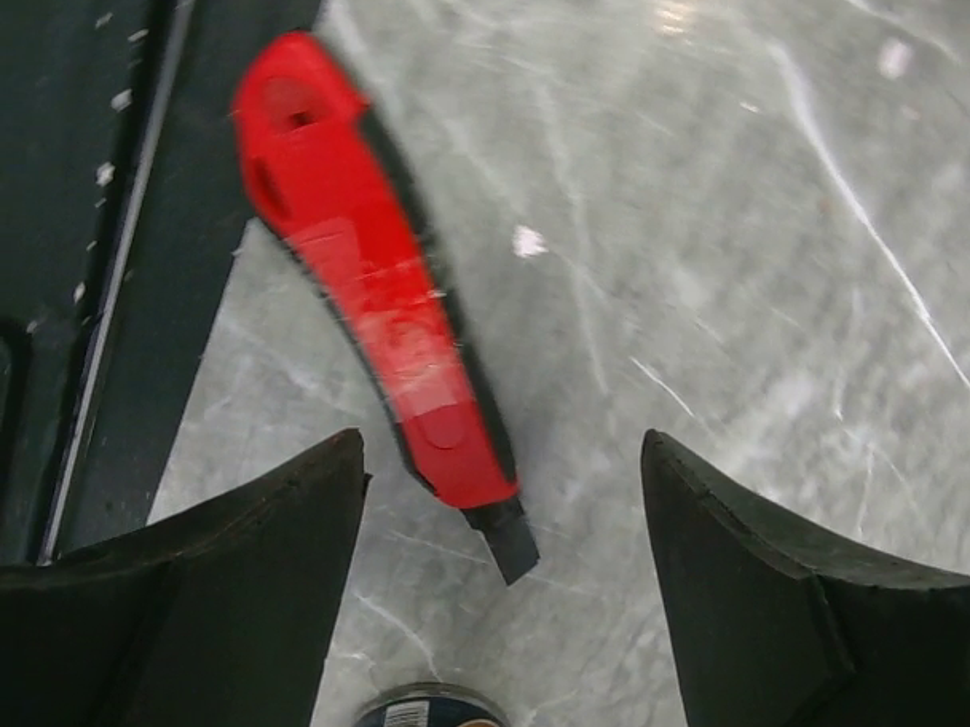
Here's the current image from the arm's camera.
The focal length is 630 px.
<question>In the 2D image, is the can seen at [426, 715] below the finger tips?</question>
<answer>Yep.</answer>
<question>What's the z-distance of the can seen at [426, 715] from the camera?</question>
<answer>Maybe 24.9 centimeters.</answer>
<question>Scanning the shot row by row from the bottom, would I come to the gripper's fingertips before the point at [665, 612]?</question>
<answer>Nope.</answer>
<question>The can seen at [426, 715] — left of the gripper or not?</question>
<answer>Yep.</answer>
